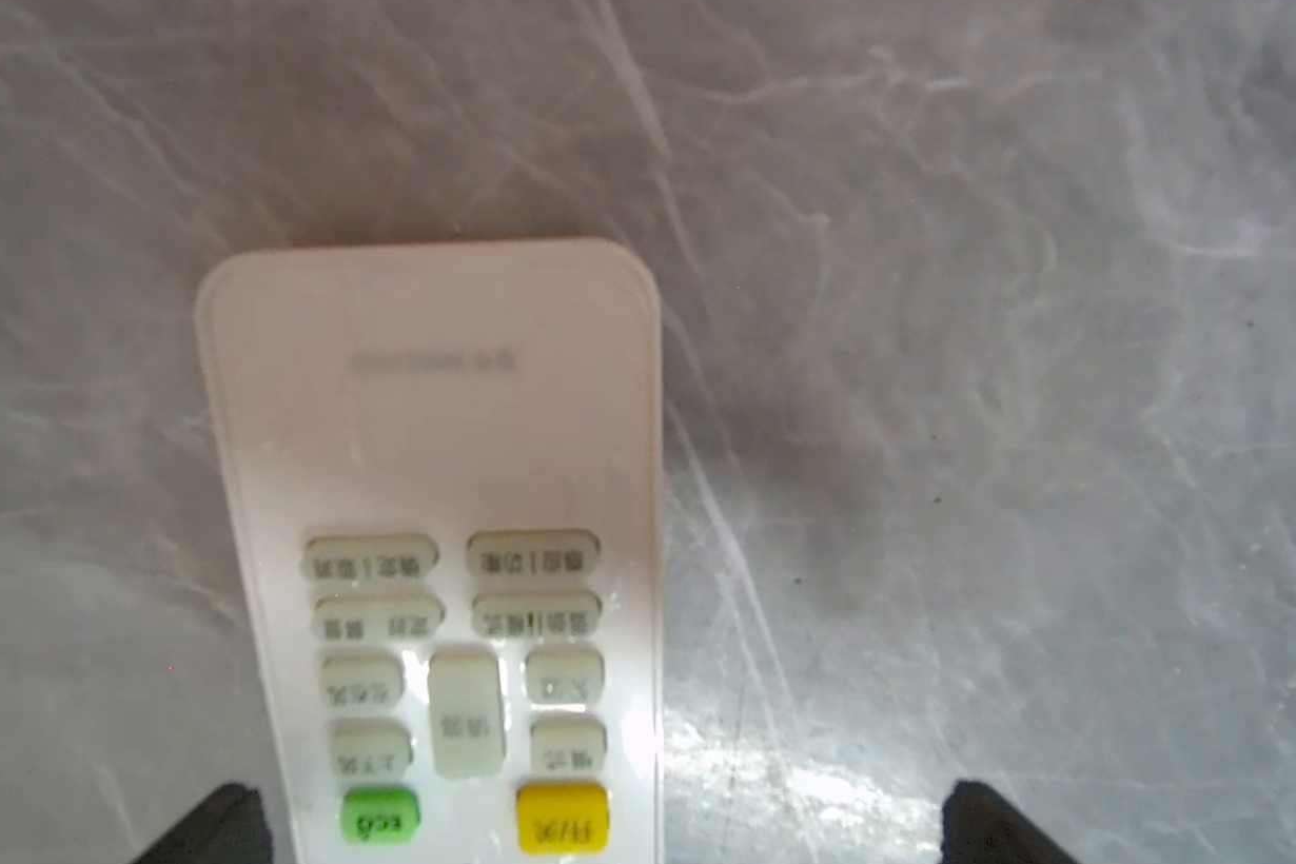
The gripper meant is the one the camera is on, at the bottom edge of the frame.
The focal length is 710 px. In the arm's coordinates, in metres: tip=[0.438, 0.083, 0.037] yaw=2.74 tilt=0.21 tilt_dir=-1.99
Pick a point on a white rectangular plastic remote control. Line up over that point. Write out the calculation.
White rectangular plastic remote control: at (452, 568)
Going straight down, the gripper lands at: (599, 794)
Error right in the image: about -0.019 m
Error up in the image: about 0.033 m
Image right, in the arm's axes = (cos(yaw), sin(yaw)) = (cos(2.74), sin(2.74)) = (-0.920, 0.391)
Image up, in the arm's axes = (-sin(yaw), cos(yaw)) = (-0.391, -0.920)
Move = error right * image right + error up * image up = -0.019 * (-0.920, 0.391) + 0.033 * (-0.391, -0.920) = (0.005, -0.038) m
New position = tip + move = (0.438, 0.083) + (0.005, -0.038) = (0.443, 0.045) m
Length of the move = sqrt(0.005^2 + (-0.038)^2) = 0.038 m
Already lined up (within 0.02 m)? 0.038 >= 0.02, so no
